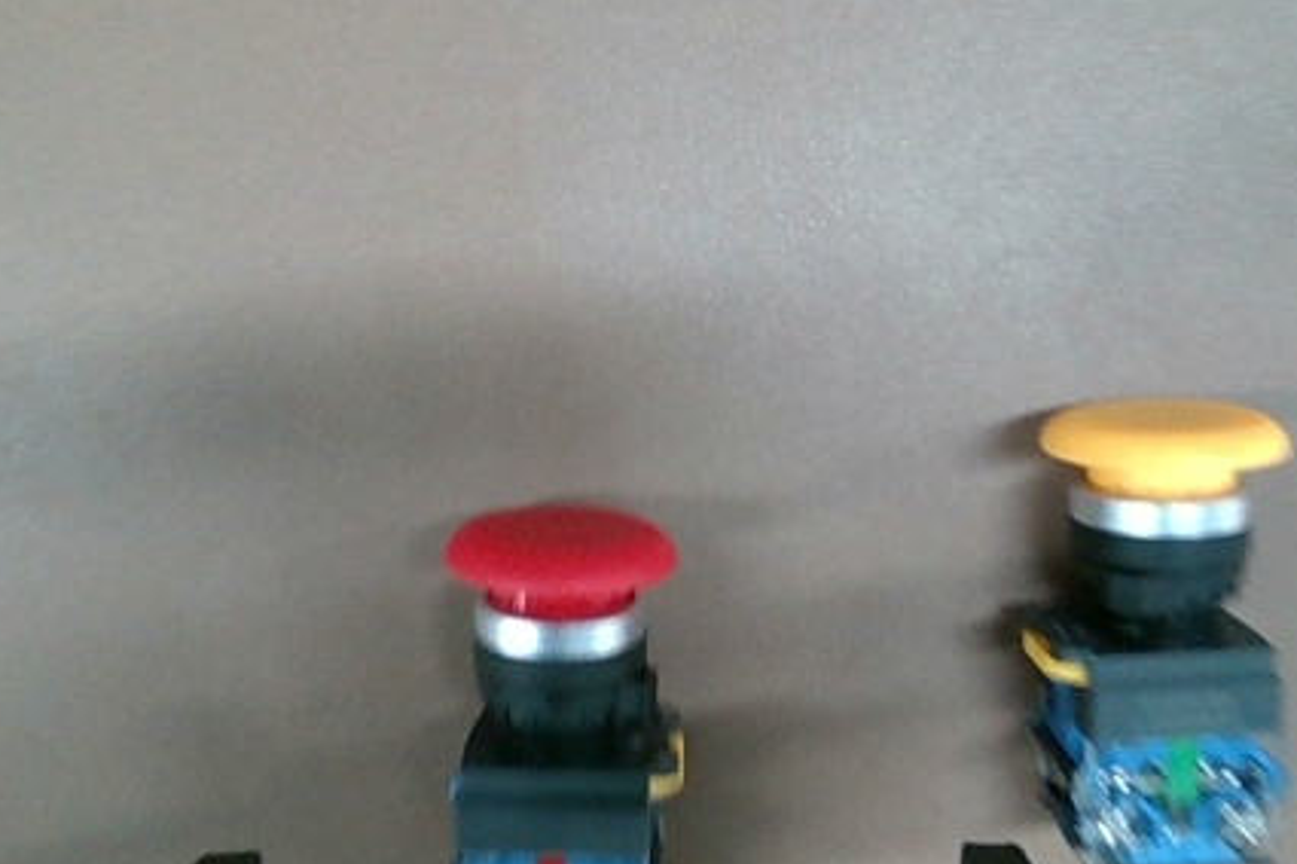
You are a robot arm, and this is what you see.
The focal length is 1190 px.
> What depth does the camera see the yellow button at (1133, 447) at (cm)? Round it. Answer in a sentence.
The yellow button at (1133, 447) is at a depth of 19 cm.
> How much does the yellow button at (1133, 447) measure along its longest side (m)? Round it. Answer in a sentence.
The length of the yellow button at (1133, 447) is about 0.04 m.
